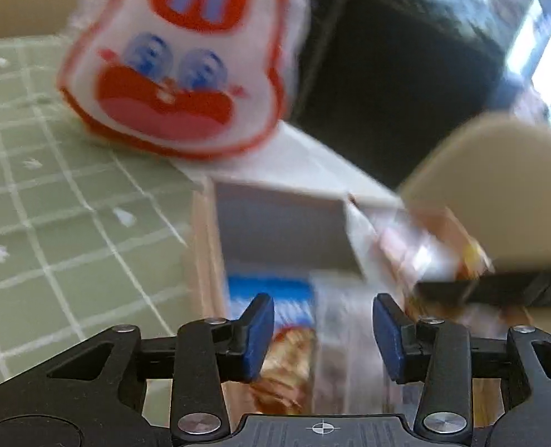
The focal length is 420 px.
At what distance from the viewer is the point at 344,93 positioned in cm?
234.4

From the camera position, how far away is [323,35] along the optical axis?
7.322ft

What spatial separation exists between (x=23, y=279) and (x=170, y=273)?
10.1cm

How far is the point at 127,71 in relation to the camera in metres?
0.32

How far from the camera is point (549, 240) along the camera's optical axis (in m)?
0.58

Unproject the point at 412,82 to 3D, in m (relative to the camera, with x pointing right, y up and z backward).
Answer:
(0.704, 0.734, -2.006)

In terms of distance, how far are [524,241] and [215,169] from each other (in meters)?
0.52

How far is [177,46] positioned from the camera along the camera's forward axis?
32.2 cm

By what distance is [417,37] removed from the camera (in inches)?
75.70

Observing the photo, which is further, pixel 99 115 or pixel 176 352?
pixel 99 115

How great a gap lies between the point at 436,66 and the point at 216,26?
74.35 inches

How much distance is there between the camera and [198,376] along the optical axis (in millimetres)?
78

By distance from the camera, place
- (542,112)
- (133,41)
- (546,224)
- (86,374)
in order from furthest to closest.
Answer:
(542,112) > (546,224) > (133,41) > (86,374)

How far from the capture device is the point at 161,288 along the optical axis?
0.26 meters

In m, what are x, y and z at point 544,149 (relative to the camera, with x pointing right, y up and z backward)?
(0.460, 0.125, -0.606)

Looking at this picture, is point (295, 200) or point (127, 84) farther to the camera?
point (127, 84)

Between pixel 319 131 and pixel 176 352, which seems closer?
pixel 176 352

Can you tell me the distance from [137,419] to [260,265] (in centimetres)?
20.5

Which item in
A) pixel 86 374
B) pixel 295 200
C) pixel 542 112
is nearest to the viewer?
pixel 86 374

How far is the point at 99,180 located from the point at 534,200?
0.64 metres

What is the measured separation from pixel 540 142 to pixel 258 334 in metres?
0.70

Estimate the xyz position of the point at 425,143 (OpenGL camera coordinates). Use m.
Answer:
(0.774, 0.416, -2.048)

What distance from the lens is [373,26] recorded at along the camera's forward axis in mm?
2094
